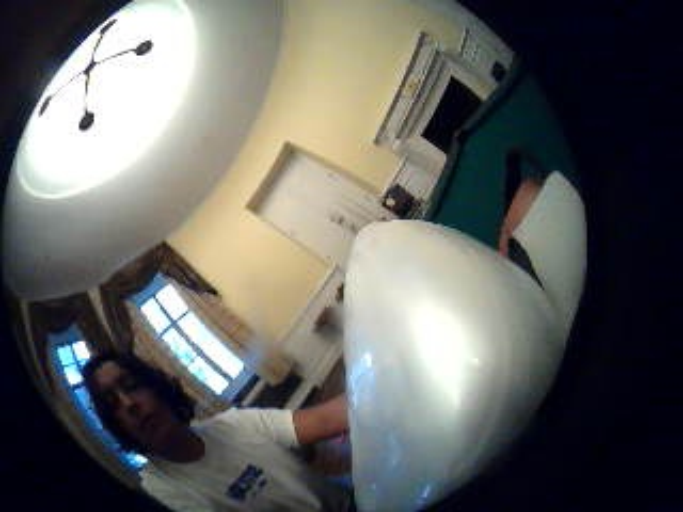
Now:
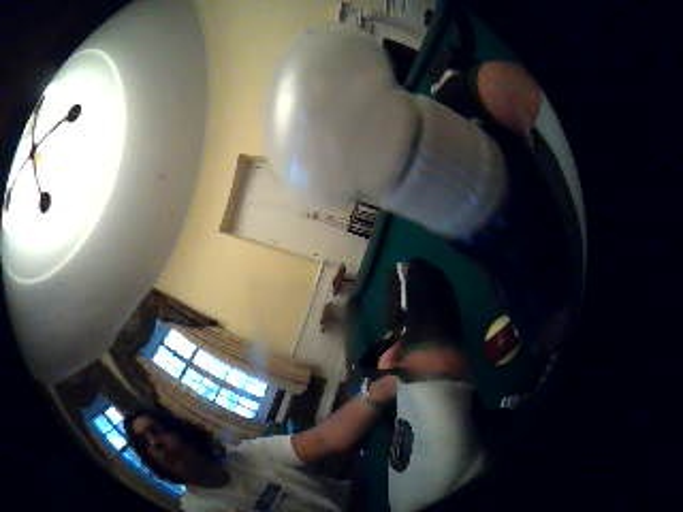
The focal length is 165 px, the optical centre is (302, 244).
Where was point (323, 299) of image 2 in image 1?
[324, 302]
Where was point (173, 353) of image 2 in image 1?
[162, 308]
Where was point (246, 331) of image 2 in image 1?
[241, 309]
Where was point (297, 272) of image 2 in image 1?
[308, 268]
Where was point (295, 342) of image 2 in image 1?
[285, 334]
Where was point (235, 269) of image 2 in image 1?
[249, 248]
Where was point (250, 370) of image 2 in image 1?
[233, 347]
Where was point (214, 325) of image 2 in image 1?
[213, 294]
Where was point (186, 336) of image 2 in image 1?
[182, 296]
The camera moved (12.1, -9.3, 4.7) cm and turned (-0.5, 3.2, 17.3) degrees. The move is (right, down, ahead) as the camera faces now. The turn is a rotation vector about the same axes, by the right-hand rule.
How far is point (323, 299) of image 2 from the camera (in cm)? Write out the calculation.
Match in image 1: (324, 302)
Lens distortion: small
With the camera's turn undone = (324, 302) rotated by (0.5, -3.2, -17.3) degrees = (331, 292)
Shift in x = 331 - 323 = 8 px, too small to triangulate
Estimated depth ≈ 232.5 cm
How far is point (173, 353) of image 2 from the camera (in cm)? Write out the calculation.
Match in image 1: (162, 308)
Lens distortion: too large to triangulate
Estimated depth ≈ 213.3 cm
